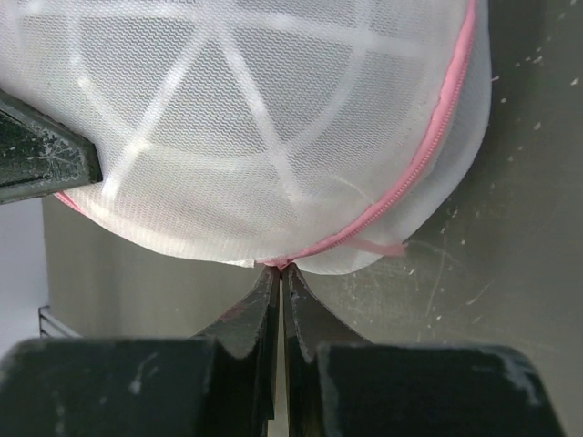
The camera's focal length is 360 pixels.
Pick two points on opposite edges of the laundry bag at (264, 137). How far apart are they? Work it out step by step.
Real span ≈ 14.0 cm
Endpoints: (86, 137), (482, 137)
Span in pixels = 482 - 86 = 396 px
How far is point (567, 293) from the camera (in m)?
0.155
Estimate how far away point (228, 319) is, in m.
0.088
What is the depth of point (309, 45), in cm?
10.2
